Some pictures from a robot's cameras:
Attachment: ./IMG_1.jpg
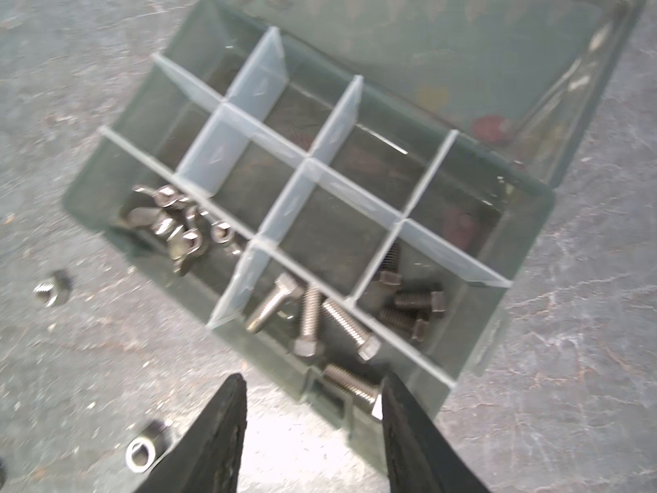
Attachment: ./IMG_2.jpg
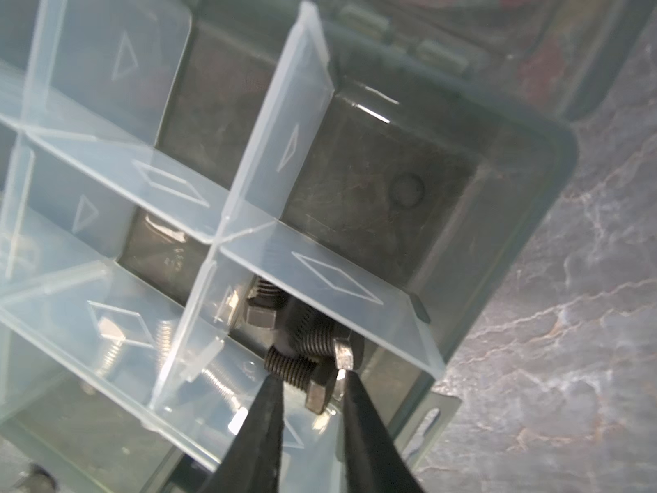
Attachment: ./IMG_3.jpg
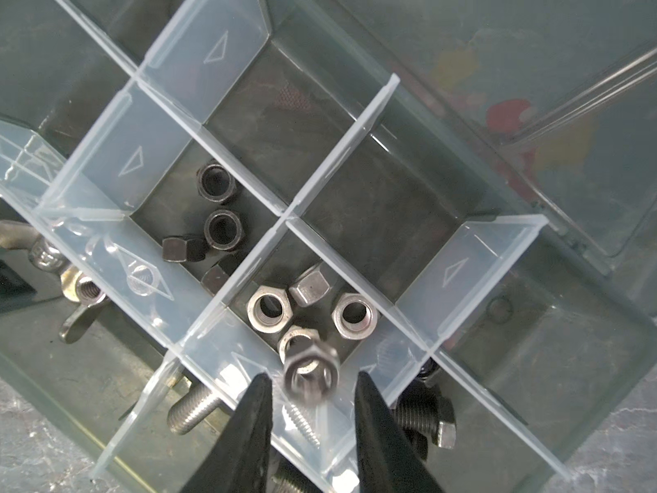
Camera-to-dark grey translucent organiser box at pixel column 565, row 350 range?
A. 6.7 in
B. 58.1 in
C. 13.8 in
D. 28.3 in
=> A
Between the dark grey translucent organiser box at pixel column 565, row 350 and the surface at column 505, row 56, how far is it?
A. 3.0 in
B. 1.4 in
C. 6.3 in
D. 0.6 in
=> C
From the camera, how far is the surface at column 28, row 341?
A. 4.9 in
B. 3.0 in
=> A
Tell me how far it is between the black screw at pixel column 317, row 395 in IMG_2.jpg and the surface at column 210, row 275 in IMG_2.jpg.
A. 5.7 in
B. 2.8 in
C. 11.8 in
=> B
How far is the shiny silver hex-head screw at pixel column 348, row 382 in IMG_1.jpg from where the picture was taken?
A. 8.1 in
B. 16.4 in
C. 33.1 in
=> A
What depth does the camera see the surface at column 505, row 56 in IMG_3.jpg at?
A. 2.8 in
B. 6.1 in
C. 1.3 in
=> B
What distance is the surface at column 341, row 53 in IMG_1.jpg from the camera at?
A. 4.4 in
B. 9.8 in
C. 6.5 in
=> B
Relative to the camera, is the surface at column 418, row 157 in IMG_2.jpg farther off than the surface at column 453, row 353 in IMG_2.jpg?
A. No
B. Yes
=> B
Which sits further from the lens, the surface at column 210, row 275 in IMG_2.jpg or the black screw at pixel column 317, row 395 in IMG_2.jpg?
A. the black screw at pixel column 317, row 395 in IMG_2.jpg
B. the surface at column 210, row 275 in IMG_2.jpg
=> A
